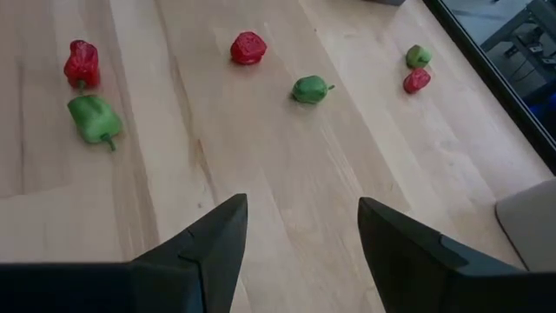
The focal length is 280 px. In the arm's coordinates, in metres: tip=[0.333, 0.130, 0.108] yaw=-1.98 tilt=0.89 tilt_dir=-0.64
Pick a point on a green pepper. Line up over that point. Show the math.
Green pepper: pixel (97, 121)
Spot straight below the gripper: (249, 258)
Error right in the picture: about -0.120 m
Error up in the picture: about 0.082 m
Picture right, in the arm's axes = (cos(yaw), sin(yaw)) = (cos(-1.98), sin(-1.98)) = (-0.398, -0.917)
Picture up, in the arm's axes = (-sin(yaw), cos(yaw)) = (0.917, -0.398)
Move = error right * picture right + error up * picture up = -0.120 * (-0.398, -0.917) + 0.082 * (0.917, -0.398) = (0.123, 0.077) m
Target = tip + move = (0.333, 0.130) + (0.123, 0.077) = (0.456, 0.207) m
Length of the move = sqrt(0.123^2 + 0.077^2) = 0.145 m
Already lined up (within 0.02 m)? 0.145 >= 0.02, so no
